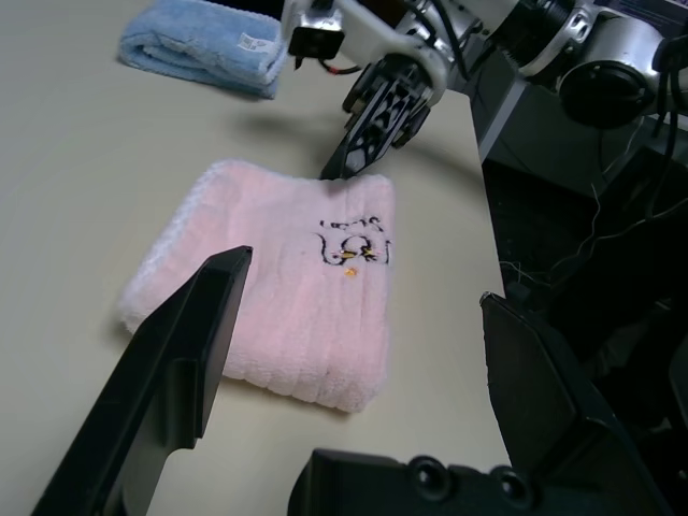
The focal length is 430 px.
**Question:** Identify whichever of pixel (135, 144) and the towel at (275, 290) lies farther from the camera.
**Answer:** Pixel (135, 144)

**Question:** delta depth pixel (338, 39) vs pixel (237, 487), in mm?
**Answer:** Roughly 110mm

**Question:** Pixel (398, 349) is less than 110mm from camera, true?
**Answer:** No

**Question:** Would you say pixel (430, 387) lies more than 200mm from where the camera is?
**Answer:** Yes

**Question:** how far pixel (237, 487) from the towel at (275, 290)
Measure in mm.
**Answer:** Roughly 93mm

**Question:** Which is nearer in depth, pixel (484, 449) or pixel (281, 189)?
**Answer:** Pixel (484, 449)

